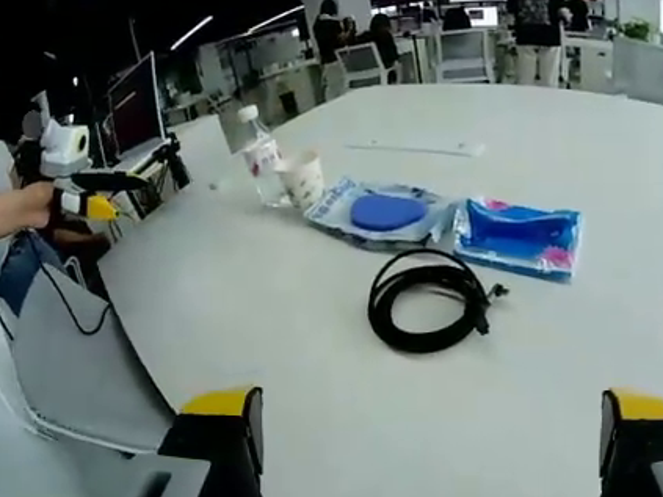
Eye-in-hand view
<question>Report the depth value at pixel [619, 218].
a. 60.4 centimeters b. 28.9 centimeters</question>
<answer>b</answer>
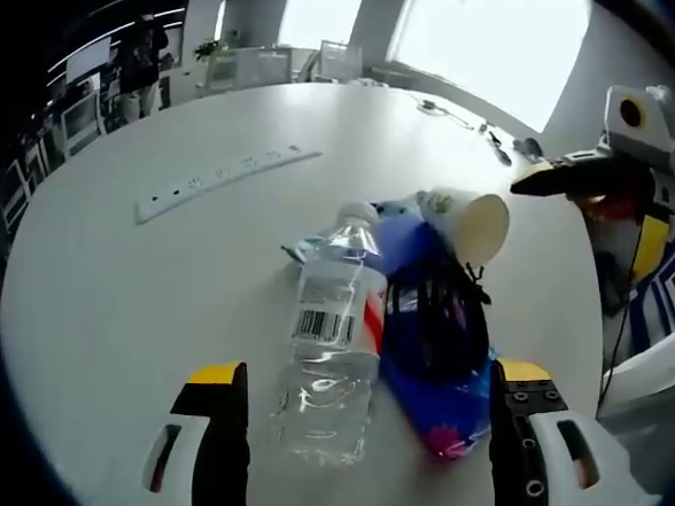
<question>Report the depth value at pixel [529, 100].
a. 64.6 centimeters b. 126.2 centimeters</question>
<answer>b</answer>
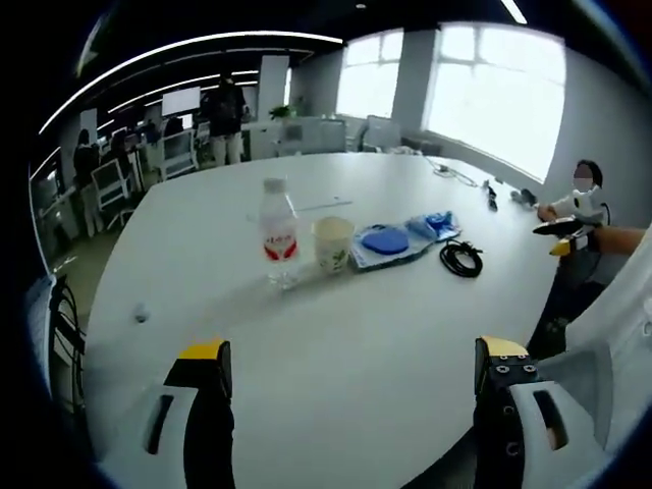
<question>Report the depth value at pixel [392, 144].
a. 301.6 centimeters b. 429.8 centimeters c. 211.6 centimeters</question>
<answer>c</answer>
